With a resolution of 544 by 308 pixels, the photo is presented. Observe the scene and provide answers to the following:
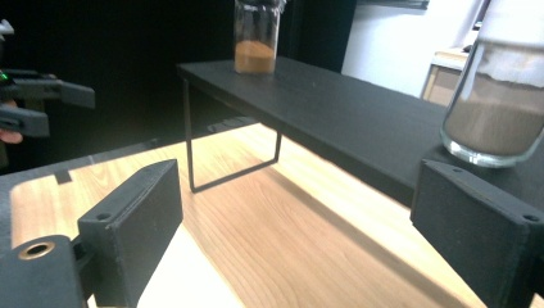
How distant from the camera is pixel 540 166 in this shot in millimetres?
214

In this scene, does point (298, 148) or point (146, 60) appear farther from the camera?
point (146, 60)

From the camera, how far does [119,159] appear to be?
0.591 metres

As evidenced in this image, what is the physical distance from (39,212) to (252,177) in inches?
14.22

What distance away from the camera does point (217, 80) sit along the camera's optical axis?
34.3 centimetres

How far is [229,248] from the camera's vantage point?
415 mm

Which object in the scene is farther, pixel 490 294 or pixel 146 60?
pixel 146 60

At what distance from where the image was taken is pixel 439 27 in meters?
1.510

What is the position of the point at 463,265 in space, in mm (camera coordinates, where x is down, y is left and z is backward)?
(31, -53, -76)

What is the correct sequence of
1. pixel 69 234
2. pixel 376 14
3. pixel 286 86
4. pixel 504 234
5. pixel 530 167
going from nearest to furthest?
pixel 504 234
pixel 530 167
pixel 286 86
pixel 69 234
pixel 376 14

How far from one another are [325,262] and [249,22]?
352 mm

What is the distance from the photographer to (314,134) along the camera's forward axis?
22.4 centimetres

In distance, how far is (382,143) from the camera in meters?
0.220

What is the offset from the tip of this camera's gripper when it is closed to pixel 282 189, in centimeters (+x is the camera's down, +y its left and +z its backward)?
(6.5, -1.4, -44.9)

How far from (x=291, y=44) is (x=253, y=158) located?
36.47 inches

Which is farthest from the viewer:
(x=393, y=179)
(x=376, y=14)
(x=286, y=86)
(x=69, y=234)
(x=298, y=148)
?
(x=376, y=14)

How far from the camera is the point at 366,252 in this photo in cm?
43.5

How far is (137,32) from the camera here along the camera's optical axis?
919 mm

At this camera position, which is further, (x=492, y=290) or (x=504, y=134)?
(x=504, y=134)

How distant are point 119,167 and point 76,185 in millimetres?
84

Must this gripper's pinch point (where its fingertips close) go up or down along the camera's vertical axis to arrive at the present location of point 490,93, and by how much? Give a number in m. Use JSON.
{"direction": "up", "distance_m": 0.048}

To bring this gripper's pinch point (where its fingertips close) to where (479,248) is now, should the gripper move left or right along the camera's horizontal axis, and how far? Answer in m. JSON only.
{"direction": "right", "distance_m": 0.044}

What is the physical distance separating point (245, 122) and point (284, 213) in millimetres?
428

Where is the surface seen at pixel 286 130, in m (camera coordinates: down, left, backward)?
(-0.020, -0.013, -0.243)

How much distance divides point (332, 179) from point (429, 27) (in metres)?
1.334

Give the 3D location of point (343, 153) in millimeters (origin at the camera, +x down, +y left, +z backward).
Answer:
(0, -52, -203)

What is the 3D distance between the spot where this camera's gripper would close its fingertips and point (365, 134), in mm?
142
